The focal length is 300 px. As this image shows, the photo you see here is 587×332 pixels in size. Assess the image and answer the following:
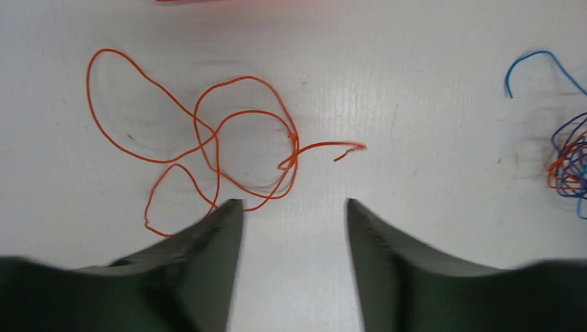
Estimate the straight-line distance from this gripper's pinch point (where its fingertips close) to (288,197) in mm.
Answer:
97

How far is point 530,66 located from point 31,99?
0.38 metres

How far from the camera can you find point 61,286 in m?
0.04

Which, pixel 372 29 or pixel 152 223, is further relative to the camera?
pixel 152 223

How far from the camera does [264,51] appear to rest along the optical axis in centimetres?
21.5

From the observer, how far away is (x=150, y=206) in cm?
23.6

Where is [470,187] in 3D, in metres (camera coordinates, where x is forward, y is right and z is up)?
(0.261, 0.151, -0.016)

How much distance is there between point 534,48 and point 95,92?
0.33m

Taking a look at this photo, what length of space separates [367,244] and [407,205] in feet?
0.56

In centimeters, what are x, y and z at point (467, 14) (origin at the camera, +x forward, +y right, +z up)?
(22.3, 12.7, 11.6)

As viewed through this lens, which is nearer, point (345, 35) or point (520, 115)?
point (345, 35)

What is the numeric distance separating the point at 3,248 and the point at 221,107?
20.5cm

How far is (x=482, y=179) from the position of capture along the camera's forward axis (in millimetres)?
261

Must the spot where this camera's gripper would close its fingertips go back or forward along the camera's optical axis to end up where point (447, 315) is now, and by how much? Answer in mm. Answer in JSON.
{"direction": "back", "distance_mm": 94}

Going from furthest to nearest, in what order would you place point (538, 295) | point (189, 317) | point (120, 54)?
point (120, 54), point (189, 317), point (538, 295)

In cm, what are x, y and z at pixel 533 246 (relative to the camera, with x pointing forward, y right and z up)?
(28.6, 22.7, -7.5)

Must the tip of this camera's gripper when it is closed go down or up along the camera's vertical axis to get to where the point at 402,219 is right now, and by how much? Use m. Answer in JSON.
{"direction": "down", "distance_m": 0.026}

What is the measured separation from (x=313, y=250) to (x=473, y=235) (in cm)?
15.0

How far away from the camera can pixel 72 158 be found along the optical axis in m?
0.22

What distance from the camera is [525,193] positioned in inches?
10.59

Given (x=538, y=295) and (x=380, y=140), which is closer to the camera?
(x=538, y=295)

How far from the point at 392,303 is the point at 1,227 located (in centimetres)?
29.3

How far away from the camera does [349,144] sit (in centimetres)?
24.0

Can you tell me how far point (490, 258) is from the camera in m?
0.28

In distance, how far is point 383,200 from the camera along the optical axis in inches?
10.07

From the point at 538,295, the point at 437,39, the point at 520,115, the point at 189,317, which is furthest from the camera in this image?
the point at 520,115

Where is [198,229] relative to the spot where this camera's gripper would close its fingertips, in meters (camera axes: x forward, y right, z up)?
(-0.048, -0.032, -0.002)
